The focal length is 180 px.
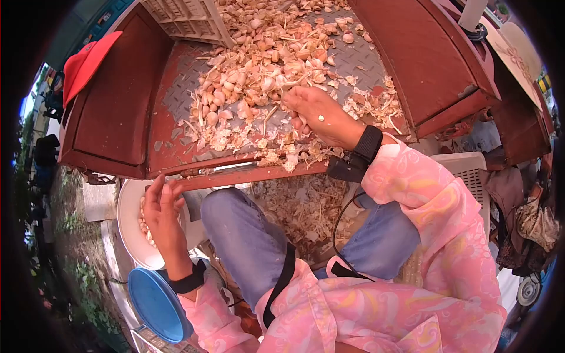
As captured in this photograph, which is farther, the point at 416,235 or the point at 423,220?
the point at 416,235

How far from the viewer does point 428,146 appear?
697mm

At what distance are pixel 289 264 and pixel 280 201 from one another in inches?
13.01

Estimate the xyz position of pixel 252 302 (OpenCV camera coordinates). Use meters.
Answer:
(-0.089, 0.295, 0.359)

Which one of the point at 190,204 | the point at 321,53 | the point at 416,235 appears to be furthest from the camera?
the point at 190,204

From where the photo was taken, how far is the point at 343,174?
0.256 meters

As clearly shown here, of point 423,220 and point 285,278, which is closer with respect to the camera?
point 423,220

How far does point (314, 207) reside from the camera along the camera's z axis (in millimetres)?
672

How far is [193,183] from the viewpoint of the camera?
0.321 m

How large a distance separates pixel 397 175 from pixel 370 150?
62 millimetres

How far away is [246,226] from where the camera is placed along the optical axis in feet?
1.139

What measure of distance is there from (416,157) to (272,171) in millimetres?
242

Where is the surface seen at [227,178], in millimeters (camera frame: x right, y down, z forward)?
(-117, -2, 330)

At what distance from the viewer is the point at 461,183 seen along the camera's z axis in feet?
0.554

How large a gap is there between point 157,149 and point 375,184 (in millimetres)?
454

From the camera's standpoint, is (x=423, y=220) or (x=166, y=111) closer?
(x=423, y=220)

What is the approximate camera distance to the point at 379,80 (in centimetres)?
34.0

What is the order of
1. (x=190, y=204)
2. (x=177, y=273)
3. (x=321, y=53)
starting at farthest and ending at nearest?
1. (x=190, y=204)
2. (x=321, y=53)
3. (x=177, y=273)

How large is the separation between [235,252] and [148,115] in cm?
39.2

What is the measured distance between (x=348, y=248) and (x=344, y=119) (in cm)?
28.6

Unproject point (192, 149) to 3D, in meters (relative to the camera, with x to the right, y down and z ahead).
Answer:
(-0.200, -0.063, 0.334)

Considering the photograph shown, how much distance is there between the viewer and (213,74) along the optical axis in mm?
330

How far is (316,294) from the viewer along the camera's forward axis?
0.259 metres
